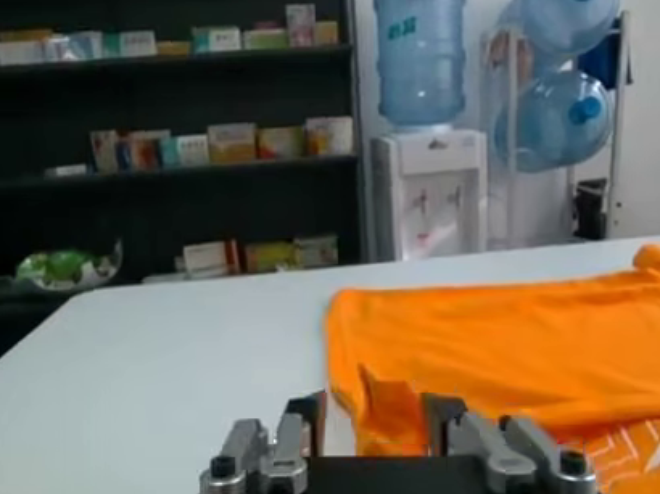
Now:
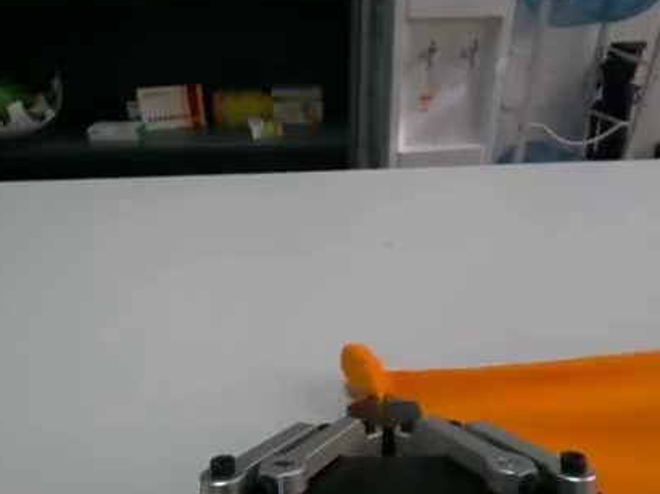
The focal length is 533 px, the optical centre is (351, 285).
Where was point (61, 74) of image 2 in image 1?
[122, 240]
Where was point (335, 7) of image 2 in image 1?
[342, 173]
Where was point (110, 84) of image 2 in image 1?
[159, 248]
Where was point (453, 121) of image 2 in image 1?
[448, 252]
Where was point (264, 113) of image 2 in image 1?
[288, 259]
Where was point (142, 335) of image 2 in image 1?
[225, 348]
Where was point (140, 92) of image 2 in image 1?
[186, 249]
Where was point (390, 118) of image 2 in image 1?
[395, 254]
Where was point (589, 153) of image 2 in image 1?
hidden
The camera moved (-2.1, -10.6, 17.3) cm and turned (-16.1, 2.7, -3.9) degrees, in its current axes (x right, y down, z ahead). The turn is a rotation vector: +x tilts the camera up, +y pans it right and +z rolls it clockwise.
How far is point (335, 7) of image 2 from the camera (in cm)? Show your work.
Same point in image 1: (342, 173)
Lens distortion: small
With the camera's turn undone = (342, 173) rotated by (16.1, -2.7, 3.9) degrees = (328, 0)
Shift in x = 328 - 335 = -7 px, too small to triangulate
Depth by eye ≈ 144.5 cm
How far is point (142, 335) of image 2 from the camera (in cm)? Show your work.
Same point in image 1: (225, 348)
Lens distortion: small
With the camera's turn undone = (225, 348) rotated by (16.1, -2.7, 3.9) degrees = (198, 187)
Shift in y = 187 - 335 = -148 px
Pixels from centre = 187 - 285 = -98 px
Depth = (focal length * move down - pixels from centre * move ahead) / shift = (533 * (-10.6) - (-98) * 17.3) / (-148) = (-5649.8 - (-1695.4)) / (-148) = -3954.4 / (-148) = 26.7 cm
